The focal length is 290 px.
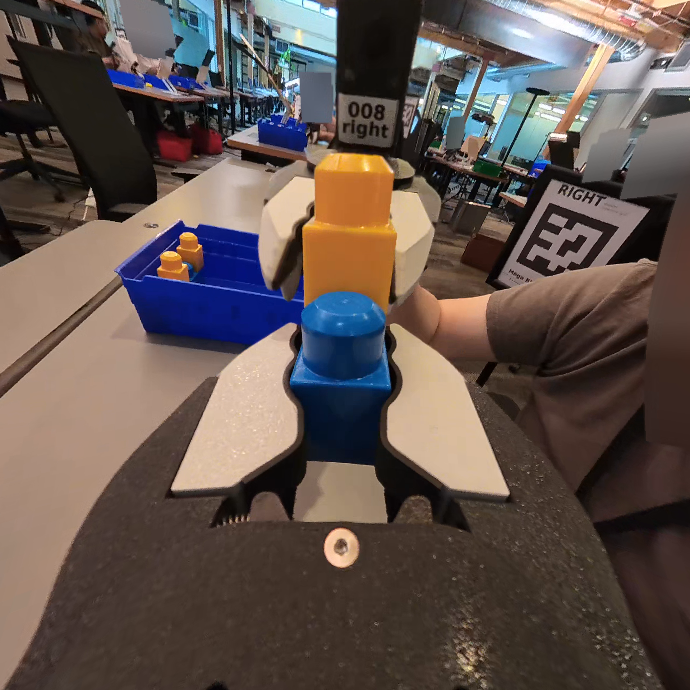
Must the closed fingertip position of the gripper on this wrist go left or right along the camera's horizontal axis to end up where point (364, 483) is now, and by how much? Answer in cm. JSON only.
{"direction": "right", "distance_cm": 2.2}

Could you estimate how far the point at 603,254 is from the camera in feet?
2.073

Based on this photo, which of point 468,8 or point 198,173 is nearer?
point 198,173

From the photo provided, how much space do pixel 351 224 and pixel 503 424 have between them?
7.6cm

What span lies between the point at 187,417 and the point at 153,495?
0.021 m

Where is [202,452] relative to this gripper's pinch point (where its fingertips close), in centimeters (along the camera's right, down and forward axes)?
(-3.3, 3.3, -7.5)

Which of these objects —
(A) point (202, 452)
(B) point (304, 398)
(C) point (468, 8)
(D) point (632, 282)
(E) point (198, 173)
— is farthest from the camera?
(C) point (468, 8)

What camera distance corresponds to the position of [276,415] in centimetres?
8.0

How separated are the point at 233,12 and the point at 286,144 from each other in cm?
559.9

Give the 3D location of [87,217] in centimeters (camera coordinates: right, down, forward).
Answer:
(-190.1, -93.9, 213.4)

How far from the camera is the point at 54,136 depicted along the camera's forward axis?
11.391 ft

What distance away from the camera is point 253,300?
39.3 centimetres

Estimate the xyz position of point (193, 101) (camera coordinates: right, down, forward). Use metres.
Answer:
(-2.005, -3.228, 3.832)

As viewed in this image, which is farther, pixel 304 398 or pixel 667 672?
pixel 667 672

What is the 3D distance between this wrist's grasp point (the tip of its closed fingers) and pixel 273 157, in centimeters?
197.2

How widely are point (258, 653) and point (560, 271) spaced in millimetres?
884

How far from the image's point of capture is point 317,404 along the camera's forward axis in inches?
3.63

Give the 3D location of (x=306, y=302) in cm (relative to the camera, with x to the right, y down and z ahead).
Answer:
(-1.5, -1.6, 10.9)

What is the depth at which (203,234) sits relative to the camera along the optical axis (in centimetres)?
53.4

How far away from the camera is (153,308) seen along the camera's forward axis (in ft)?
1.310

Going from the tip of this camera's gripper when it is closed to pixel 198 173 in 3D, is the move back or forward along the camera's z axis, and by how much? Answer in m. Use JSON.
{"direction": "forward", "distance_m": 1.313}

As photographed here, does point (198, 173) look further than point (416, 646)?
Yes

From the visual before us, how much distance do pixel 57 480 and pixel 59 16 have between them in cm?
292.5

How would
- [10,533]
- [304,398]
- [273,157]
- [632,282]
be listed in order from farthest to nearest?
1. [273,157]
2. [632,282]
3. [10,533]
4. [304,398]

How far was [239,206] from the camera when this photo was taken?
1026 mm

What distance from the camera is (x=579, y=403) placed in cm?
34.2

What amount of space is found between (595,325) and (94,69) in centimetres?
171.0
